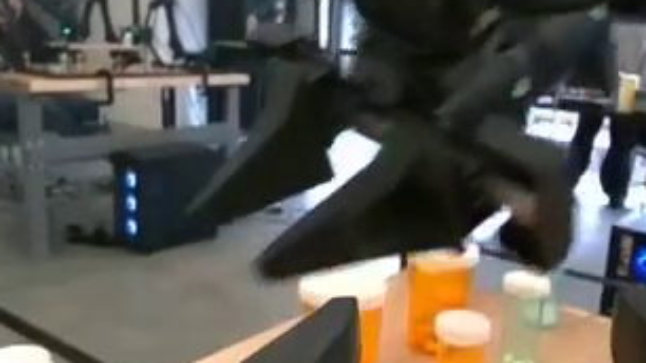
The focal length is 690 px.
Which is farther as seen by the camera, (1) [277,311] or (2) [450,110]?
(1) [277,311]

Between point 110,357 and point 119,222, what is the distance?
3.532 ft

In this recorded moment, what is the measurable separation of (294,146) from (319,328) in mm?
212

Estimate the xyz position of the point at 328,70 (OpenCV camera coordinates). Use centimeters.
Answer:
(0.3, -4.8, 30.5)

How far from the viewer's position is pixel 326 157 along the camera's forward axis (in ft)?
1.01

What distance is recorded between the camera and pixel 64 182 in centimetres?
354.8

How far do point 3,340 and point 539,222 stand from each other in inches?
106.58

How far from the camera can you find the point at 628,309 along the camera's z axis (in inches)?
3.70

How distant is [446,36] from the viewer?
257mm

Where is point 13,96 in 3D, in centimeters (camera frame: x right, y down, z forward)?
(-134.7, -37.3, 325.7)

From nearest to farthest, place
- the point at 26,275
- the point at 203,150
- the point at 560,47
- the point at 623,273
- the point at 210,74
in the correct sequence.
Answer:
the point at 560,47 → the point at 623,273 → the point at 26,275 → the point at 203,150 → the point at 210,74

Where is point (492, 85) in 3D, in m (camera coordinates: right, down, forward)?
(0.068, -0.038, 0.266)

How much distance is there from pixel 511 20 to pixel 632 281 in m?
2.51

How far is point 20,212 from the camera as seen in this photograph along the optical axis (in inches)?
137.20

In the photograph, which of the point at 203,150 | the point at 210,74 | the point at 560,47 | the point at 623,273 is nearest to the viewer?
the point at 560,47

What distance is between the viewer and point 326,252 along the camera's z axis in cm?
24.9

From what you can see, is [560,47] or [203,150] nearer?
[560,47]

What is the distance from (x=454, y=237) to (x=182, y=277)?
3.06 meters

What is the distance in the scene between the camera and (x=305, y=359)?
8.1cm

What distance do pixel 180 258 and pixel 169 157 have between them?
1.637ft

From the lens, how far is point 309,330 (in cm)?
9.2

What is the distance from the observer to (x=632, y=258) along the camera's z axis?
2513 mm
